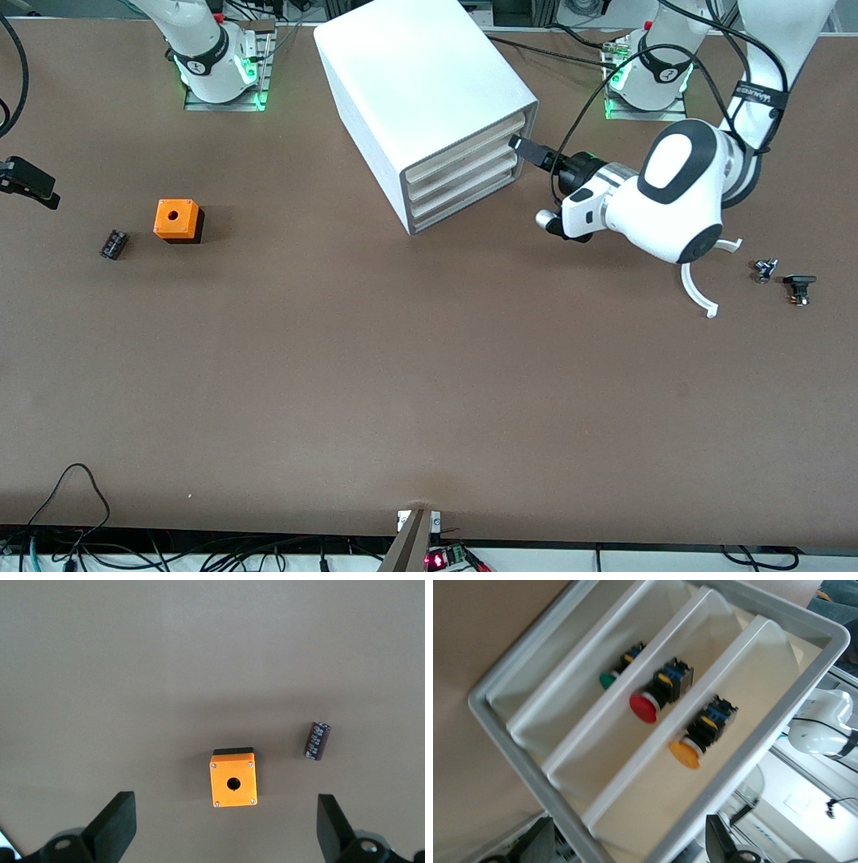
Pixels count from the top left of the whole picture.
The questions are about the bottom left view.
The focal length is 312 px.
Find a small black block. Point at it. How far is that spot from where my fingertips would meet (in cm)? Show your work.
Where the fingertips would meet: pixel (229, 801), depth: about 16.4 cm
Small black block: pixel (317, 739), depth: about 52.5 cm
Ahead = object depth - fingertip depth = 52.5 - 16.4 = 36.1 cm
Right of the fingertips: about 12.5 cm
Down from the fingertips: about 2.7 cm
Total distance = sqrt(ahead^2 + right^2 + down^2) = sqrt(36.1^2 + 12.5^2 + 2.7^2) = 38.3 cm
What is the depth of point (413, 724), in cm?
54.9
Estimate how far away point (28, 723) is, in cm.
54.1
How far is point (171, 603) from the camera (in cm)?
51.2
